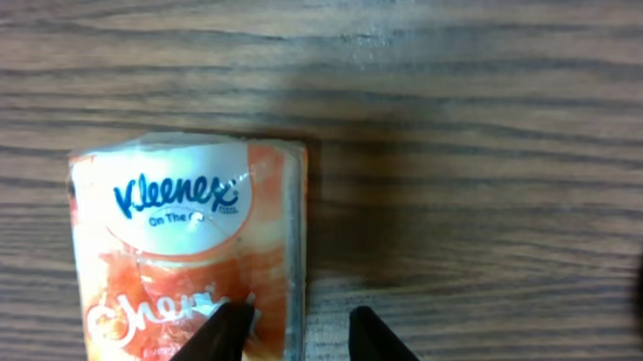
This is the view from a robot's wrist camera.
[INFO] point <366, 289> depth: 11.0 centimetres
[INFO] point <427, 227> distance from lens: 10.6 centimetres
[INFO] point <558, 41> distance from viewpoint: 9.7 centimetres
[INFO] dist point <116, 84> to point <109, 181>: 3.4 centimetres
